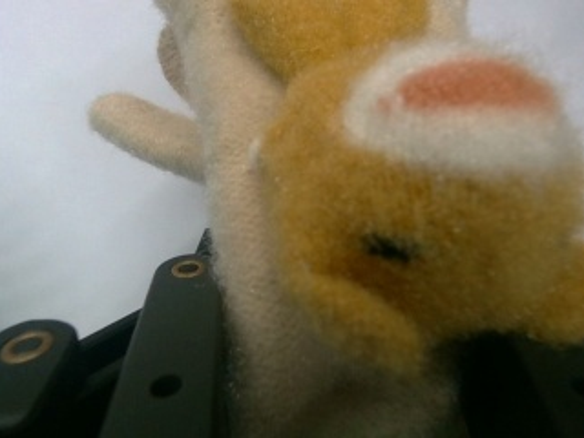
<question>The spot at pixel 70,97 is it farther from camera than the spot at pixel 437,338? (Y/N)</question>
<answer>Y.</answer>
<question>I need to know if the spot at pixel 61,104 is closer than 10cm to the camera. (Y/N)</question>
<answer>N.</answer>
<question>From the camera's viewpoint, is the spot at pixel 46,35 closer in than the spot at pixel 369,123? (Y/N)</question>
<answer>N.</answer>
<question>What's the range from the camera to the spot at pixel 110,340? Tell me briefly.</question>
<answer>About 7.3cm.</answer>
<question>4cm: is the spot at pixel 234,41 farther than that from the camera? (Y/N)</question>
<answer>Y.</answer>
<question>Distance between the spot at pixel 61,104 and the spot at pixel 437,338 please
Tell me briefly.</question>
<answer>Straight line: 21.7cm.</answer>
